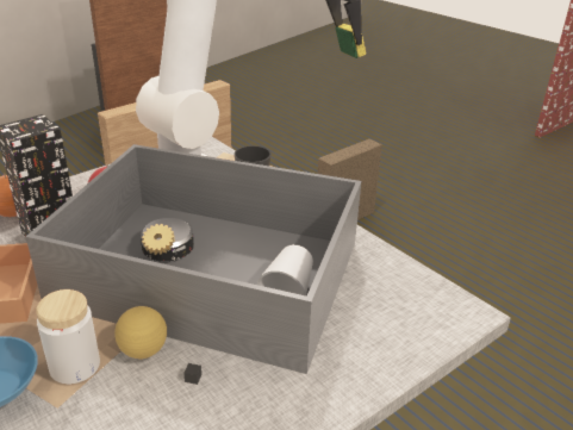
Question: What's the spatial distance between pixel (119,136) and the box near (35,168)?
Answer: The direct distance between pixel (119,136) and the box near (35,168) works out to 1.56 meters.

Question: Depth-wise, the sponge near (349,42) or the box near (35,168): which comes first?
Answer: Of the box near (35,168) and the sponge near (349,42), the one nearer the lens is the box.

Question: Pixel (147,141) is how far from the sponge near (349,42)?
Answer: The sponge near (349,42) and pixel (147,141) sit about 1.38 meters from each other.

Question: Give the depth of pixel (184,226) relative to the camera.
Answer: The depth at pixel (184,226) is 0.98 meters.

